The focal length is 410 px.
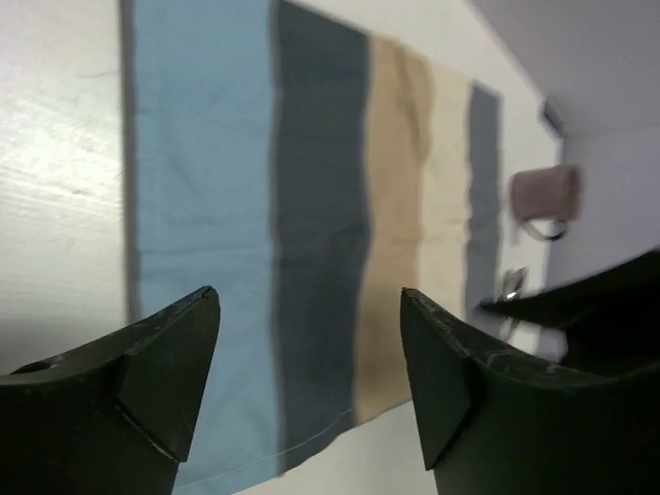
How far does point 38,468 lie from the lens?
0.201 feet

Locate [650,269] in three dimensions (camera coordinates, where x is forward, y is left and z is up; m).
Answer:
(0.243, -0.199, -0.011)

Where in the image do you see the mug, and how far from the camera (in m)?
(546, 196), 0.620 m

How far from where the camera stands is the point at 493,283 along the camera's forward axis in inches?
24.77

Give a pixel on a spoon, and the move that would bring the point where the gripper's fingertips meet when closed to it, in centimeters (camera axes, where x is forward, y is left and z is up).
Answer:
(512, 284), offset (51.0, -31.6, -3.7)

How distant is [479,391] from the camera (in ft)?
0.244

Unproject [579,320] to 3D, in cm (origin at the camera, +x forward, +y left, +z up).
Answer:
(27.7, -17.7, -4.8)

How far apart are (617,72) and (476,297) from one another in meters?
0.428

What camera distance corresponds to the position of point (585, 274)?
30.71 inches

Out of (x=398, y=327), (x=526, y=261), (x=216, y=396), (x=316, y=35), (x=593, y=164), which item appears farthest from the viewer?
(x=593, y=164)

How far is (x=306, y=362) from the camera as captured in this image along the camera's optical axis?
38.1cm

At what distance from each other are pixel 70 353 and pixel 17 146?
21.0 centimetres

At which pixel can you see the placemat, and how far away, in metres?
[308, 206], 0.373 metres

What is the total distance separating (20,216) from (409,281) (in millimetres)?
374

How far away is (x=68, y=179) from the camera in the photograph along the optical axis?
0.818 ft

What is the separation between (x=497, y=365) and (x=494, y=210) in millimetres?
592

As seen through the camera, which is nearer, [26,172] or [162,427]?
[162,427]

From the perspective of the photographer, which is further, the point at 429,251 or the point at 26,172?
the point at 429,251

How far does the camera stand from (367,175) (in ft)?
1.377

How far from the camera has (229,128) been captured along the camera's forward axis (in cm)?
31.6
